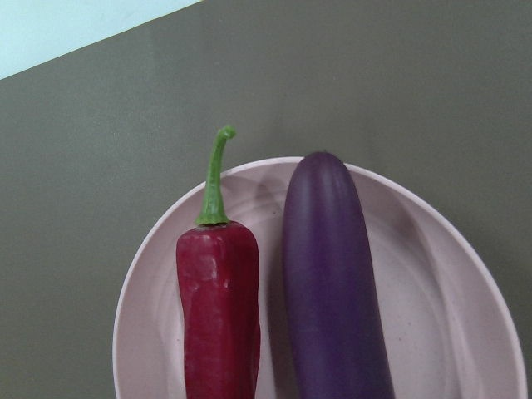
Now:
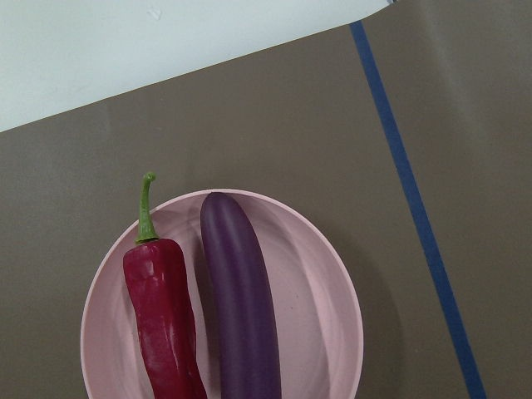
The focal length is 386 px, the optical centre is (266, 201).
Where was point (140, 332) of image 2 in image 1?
[187, 352]
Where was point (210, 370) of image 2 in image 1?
out of view
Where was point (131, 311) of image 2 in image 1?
[180, 313]
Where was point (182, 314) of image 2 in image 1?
[244, 336]
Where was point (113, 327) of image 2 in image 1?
[155, 331]
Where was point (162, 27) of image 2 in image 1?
out of view
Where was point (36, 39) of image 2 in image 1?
out of view
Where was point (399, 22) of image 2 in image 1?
out of view
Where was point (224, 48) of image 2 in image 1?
out of view
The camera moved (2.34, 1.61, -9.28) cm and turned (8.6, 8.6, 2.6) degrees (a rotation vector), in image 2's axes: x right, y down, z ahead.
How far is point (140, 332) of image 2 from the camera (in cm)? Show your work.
Same point in image 1: (187, 352)
Lens distortion: small
Without the rotation = (187, 352) rotated by (-8.6, -8.6, -2.6) degrees = (125, 438)
Parallax in y = 438 - 332 = 106 px
Pixels from centre = 438 - 201 = 237 px
Depth = (focal length · move down - pixels from centre · move ahead) / parallax = (386 · 1.61 - 237 · (-9.28)) / 106 = (621.46 - (-2199.36)) / 106 = 2820.82 / 106 = 26.6 cm
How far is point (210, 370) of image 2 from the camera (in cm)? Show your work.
Same point in image 1: out of view, so can't triangulate
Depth ≈ 28.1 cm
